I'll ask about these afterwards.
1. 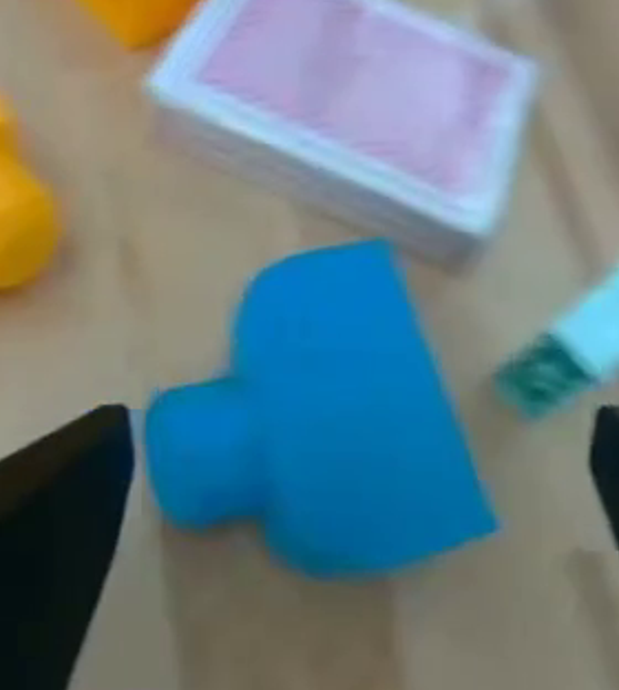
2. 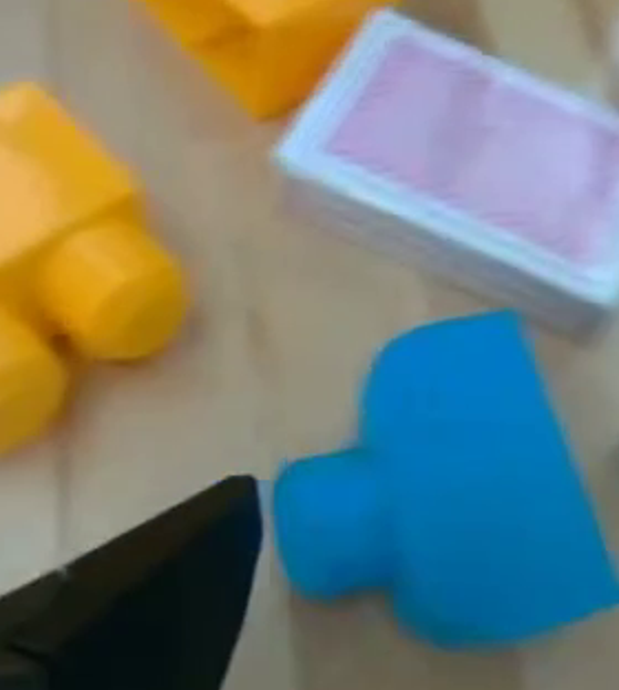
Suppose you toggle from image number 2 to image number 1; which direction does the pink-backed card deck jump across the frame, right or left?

left

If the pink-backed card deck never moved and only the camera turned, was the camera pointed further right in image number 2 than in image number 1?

no

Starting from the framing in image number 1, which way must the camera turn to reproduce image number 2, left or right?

left

